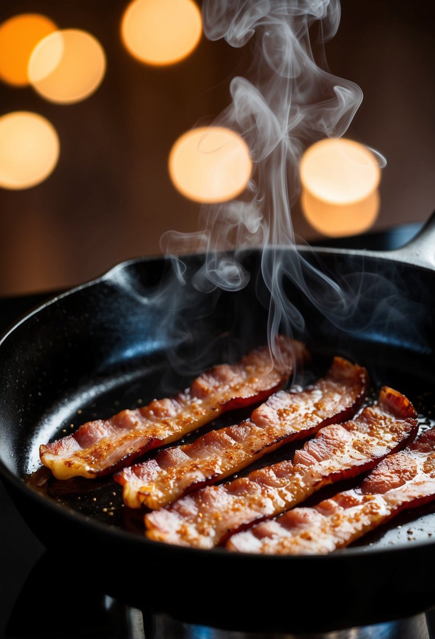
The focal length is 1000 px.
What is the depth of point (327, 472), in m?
0.53
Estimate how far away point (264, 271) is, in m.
0.66
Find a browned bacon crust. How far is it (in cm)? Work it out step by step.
Location: (288, 477)
Edges: (152, 538), (414, 414)
Size in the image = √((414 − 152)² + (538 − 414)²) = 290 px
True size ≈ 15.5 cm
Depth = focal length × true size ÷ size in the image = 1000 × 15.5 ÷ 290 = 53.4 cm
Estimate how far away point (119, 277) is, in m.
0.65
